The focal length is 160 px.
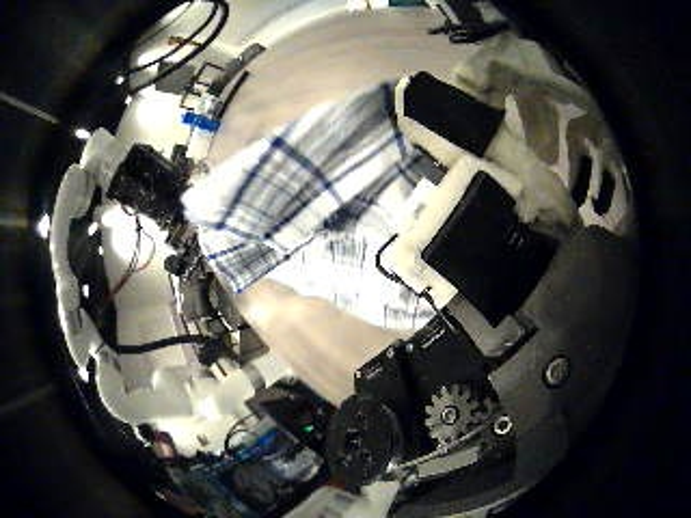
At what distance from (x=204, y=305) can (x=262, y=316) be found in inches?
56.17

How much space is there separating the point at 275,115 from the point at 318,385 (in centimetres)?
69.9

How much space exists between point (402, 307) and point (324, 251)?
13.6 cm

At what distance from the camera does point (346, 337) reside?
0.870 feet

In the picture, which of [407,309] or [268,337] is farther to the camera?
[268,337]

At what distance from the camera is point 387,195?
0.625 feet

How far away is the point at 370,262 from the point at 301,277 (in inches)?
5.15

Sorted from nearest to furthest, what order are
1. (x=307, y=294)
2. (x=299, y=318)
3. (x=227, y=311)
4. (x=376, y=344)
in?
(x=376, y=344)
(x=307, y=294)
(x=299, y=318)
(x=227, y=311)

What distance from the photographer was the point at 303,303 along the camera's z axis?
1.021ft

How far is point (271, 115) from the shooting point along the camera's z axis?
353 millimetres

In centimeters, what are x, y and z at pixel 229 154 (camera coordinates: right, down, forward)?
(-41.5, -38.1, 47.8)

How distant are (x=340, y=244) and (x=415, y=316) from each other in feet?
0.462

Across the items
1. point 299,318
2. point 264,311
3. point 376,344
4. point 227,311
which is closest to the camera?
point 376,344

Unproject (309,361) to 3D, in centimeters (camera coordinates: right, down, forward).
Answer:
(-6.6, 23.4, 31.6)

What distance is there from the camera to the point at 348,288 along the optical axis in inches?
9.19

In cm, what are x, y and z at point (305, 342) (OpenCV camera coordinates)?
(-7.3, 18.4, 31.6)

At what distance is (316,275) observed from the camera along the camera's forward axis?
26.2 centimetres

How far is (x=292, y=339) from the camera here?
336mm

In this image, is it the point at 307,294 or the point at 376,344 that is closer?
the point at 376,344

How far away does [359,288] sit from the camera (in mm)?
224

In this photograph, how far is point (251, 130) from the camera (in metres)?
0.401

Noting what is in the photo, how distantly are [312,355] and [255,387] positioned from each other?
0.794 feet

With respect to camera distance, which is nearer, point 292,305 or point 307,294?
point 307,294
